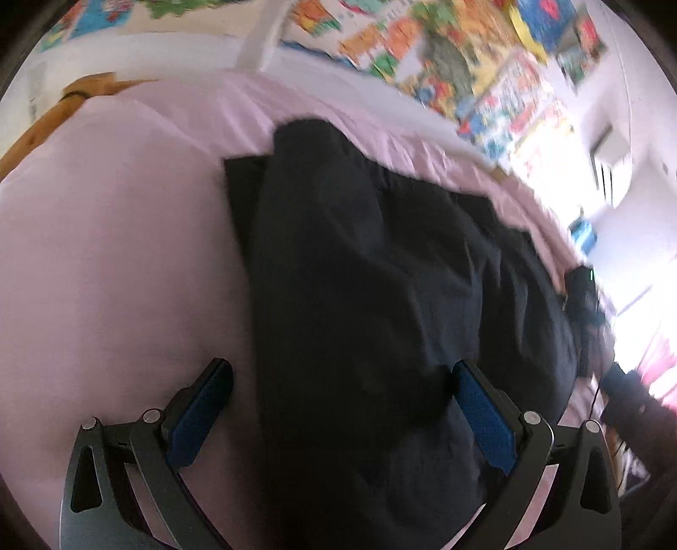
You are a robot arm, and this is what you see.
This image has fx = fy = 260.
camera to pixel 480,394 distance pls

3.1 inches

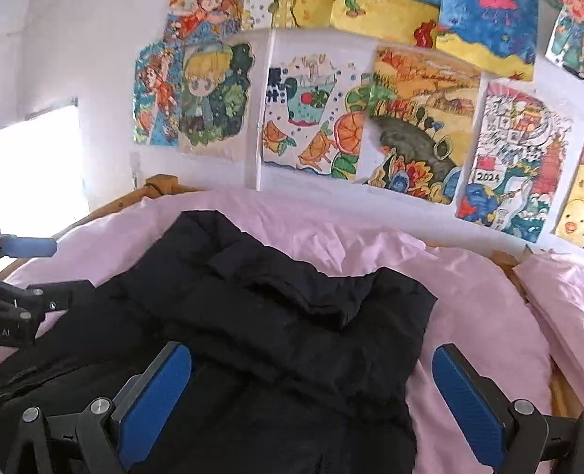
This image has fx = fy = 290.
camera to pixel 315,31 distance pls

22.8 inches

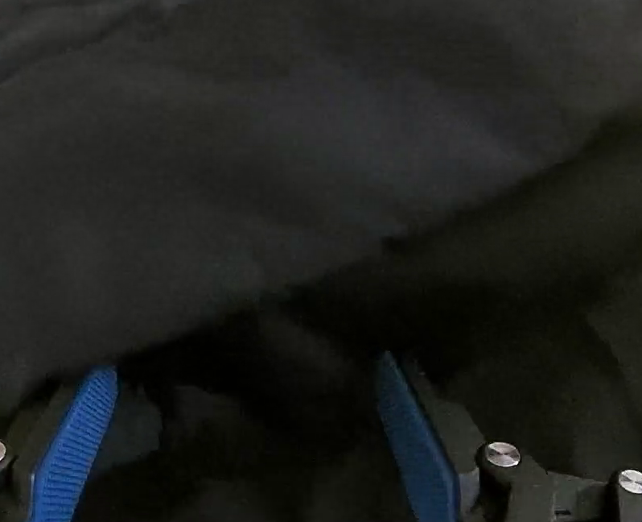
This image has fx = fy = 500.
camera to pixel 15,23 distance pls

7.6 inches

